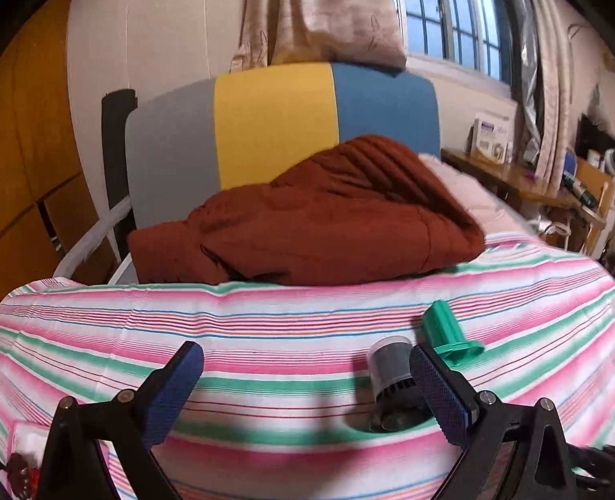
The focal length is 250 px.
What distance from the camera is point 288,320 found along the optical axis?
9.67 inches

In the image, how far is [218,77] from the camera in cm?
65.2

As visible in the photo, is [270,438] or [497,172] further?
[497,172]

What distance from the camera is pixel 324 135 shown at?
2.318 ft

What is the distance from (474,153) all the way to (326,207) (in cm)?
94.9

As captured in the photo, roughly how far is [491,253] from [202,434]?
456 mm

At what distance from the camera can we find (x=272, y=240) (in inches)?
11.53

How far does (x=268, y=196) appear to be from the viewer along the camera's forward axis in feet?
1.366

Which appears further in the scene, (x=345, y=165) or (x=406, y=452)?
(x=345, y=165)

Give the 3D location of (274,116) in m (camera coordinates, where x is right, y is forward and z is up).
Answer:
(-0.101, 0.677, 0.410)

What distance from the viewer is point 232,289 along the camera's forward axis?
0.293 m

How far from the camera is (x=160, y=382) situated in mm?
67

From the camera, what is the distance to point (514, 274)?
28.3 centimetres

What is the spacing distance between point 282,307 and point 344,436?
0.493 feet

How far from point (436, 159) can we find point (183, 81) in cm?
101.2

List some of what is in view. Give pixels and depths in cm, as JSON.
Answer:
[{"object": "dark grey cylindrical filter", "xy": [390, 381], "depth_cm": 14.3}, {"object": "rust-brown quilt", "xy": [308, 213], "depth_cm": 33.5}]

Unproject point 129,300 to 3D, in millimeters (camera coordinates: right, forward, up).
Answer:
(-249, 275, -65)

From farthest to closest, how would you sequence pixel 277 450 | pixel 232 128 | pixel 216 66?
pixel 216 66 > pixel 232 128 > pixel 277 450
